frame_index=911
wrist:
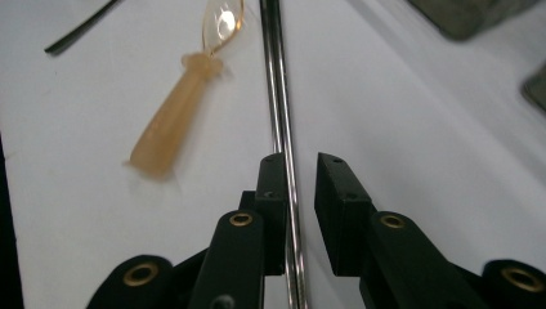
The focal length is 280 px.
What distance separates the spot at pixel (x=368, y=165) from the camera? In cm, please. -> 14.1 centimetres
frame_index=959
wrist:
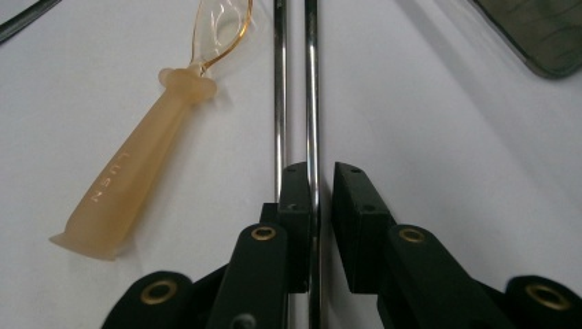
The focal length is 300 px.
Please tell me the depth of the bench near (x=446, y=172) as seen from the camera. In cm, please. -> 11.4 centimetres
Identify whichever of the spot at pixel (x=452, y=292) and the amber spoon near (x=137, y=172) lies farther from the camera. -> The amber spoon near (x=137, y=172)
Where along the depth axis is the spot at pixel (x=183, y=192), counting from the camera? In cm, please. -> 11.7 centimetres
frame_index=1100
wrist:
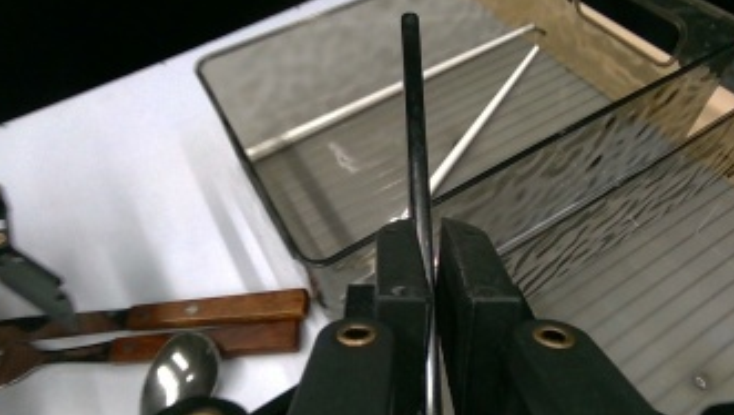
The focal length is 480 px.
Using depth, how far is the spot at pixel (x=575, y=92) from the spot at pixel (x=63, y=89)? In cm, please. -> 47.8 centimetres
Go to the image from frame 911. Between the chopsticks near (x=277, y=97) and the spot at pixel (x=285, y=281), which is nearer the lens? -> The spot at pixel (x=285, y=281)
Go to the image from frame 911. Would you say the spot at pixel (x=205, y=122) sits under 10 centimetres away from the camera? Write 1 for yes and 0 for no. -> 0
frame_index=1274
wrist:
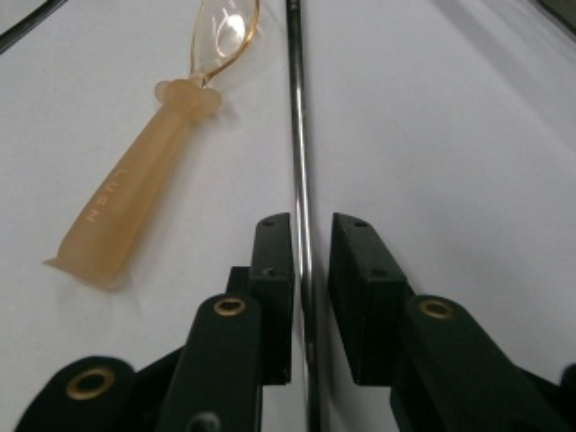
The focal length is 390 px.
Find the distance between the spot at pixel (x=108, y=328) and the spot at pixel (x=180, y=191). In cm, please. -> 4.9 centimetres
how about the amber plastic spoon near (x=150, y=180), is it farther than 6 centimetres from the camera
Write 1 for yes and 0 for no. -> 1
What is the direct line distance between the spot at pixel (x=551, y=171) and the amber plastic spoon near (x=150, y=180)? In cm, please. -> 12.9 centimetres
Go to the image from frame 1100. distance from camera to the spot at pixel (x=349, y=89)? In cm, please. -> 33.6 centimetres
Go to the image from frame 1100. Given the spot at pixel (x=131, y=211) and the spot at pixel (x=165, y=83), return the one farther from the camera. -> The spot at pixel (x=165, y=83)
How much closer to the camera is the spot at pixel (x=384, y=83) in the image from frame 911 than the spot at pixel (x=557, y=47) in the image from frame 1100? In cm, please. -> 20.6 centimetres
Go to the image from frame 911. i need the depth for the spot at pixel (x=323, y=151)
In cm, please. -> 14.6 centimetres
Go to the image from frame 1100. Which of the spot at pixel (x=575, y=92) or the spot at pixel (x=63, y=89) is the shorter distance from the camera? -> The spot at pixel (x=575, y=92)
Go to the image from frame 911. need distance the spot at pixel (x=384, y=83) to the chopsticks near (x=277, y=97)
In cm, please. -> 6.2 centimetres
